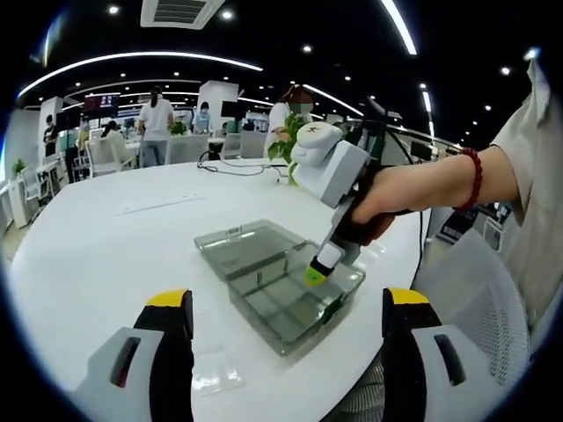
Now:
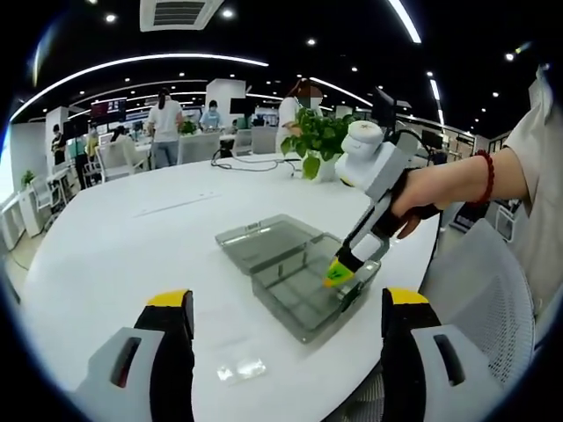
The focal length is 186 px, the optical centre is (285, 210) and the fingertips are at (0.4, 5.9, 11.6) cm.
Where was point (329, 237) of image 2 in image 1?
[312, 245]
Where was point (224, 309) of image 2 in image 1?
[201, 316]
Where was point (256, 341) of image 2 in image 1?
[232, 351]
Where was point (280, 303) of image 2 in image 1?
[256, 313]
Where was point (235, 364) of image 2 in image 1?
[210, 374]
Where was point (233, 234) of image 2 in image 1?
[213, 237]
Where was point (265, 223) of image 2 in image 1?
[246, 228]
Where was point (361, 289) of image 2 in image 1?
[344, 301]
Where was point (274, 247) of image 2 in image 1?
[255, 253]
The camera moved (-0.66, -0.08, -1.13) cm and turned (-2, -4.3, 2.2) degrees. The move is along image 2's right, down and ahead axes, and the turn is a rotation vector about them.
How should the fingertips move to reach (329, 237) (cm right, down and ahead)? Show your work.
Same point in image 1: (312, 245)
Lens distortion: small
With the camera's turn undone = (312, 245) rotated by (2, 4.3, -2.2) degrees = (327, 237)
Shift in x = 327 - 329 = -2 px, too small to triangulate
Depth by eye ≈ 31.7 cm
Right of the camera ≈ 7.7 cm
Down from the camera ≈ 4.9 cm
From the fingertips = (right, down, depth) - fingertips = (7.7, 4.9, 31.7) - (0.4, 5.9, 11.6) = (7.3, -1.0, 20.1) cm
Between the fingers? no
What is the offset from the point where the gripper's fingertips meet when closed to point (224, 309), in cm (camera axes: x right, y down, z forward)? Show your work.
Same point in image 1: (201, 316)
Lens distortion: too large to triangulate
Depth by eye ≈ 21.3 cm
Right of the camera ≈ -8.2 cm
Down from the camera ≈ 13.4 cm
From the fingertips = (right, down, depth) - fingertips = (-8.2, 13.4, 21.3) - (0.4, 5.9, 11.6) = (-8.6, 7.5, 9.7) cm
Between the fingers? no
